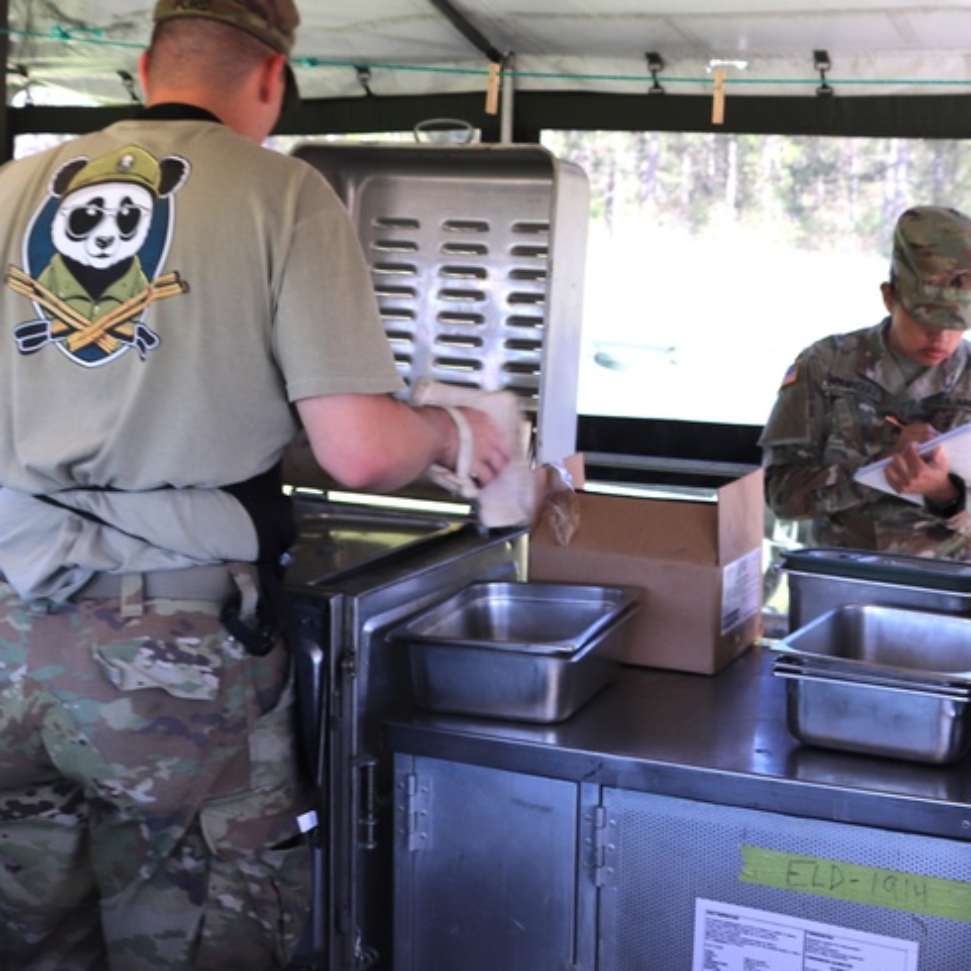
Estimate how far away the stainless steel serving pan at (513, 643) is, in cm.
212.5
